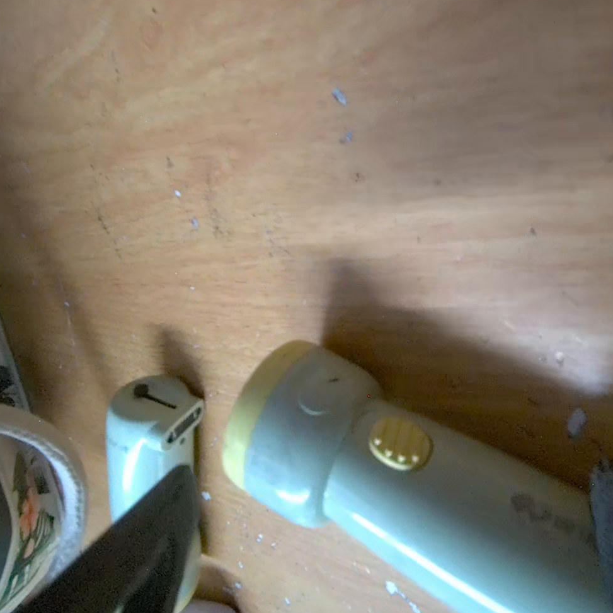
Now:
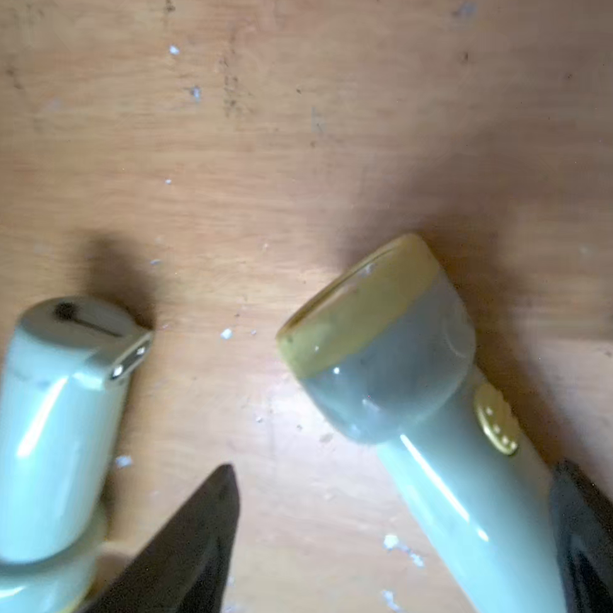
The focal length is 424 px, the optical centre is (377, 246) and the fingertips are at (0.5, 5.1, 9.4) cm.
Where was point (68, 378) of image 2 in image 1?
[140, 443]
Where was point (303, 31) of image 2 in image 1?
[247, 169]
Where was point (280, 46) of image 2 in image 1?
[236, 182]
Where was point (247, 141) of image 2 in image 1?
[231, 255]
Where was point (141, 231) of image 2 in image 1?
[184, 325]
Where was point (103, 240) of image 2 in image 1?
[165, 332]
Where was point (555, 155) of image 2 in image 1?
[443, 250]
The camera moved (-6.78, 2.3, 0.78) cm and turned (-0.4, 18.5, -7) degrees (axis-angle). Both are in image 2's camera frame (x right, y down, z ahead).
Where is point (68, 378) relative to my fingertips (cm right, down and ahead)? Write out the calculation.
In image 1: (140, 443)
Lens distortion: small
With the camera's turn undone = (140, 443) rotated by (0.4, -18.5, 7) degrees = (-121, 450)
Parallax in x = -121 - 68 = -189 px
Pixels from centre = -121 - 377 = -498 px
Depth = (focal length * move right - pixels from centre * move ahead) / parallax = (424 * (-6.78) - (-498) * 0.78) / (-189) = (-2874.72 - (-388.44)) / (-189) = -2486.28 / (-189) = 13.2 cm
Right of the camera: about -9.7 cm
Down from the camera: about 3.8 cm
Offset = (right, down, depth) - fingertips = (-9.7, 3.8, 13.2) - (0.5, 5.1, 9.4) = (-10.2, -1.3, 3.8) cm
Would closing now pinch that exact spot? no
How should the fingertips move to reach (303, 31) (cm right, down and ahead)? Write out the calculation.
In image 1: (247, 169)
Lens distortion: small
With the camera's turn undone = (247, 169) rotated by (0.4, -18.5, 7) degrees = (88, 125)
Parallax in x = 88 - 303 = -215 px
Pixels from centre = 88 - 377 = -289 px
Depth = (focal length * move right - pixels from centre * move ahead) / parallax = (424 * (-6.78) - (-289) * 0.78) / (-215) = (-2874.72 - (-225.42)) / (-215) = -2649.3 / (-215) = 12.3 cm
Right of the camera: about -2.1 cm
Down from the camera: about -5.8 cm
Offset = (right, down, depth) - fingertips = (-2.1, -5.8, 12.3) - (0.5, 5.1, 9.4) = (-2.6, -10.9, 2.9) cm
Would closing now pinch that exact spot? no
